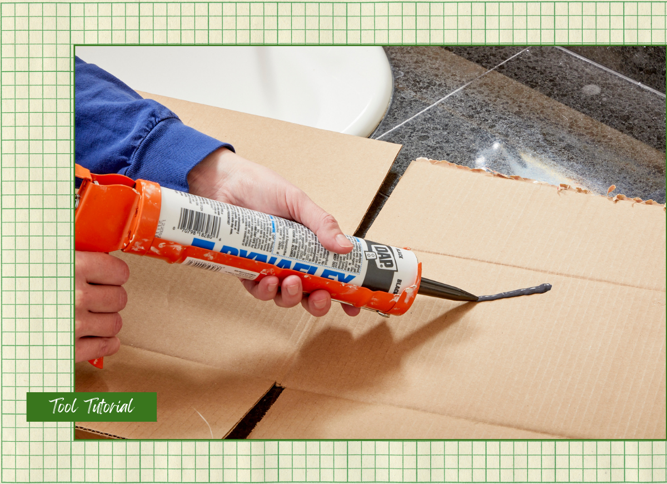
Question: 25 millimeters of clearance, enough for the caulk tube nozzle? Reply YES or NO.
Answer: YES

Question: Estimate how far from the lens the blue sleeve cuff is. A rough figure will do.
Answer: About 644 millimeters.

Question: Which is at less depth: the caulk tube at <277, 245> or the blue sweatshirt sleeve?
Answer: Going with the caulk tube.

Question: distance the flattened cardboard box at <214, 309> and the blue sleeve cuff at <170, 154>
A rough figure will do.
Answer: It's about 140 millimeters.

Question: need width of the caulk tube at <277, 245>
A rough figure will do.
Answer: It's about 50 millimeters across.

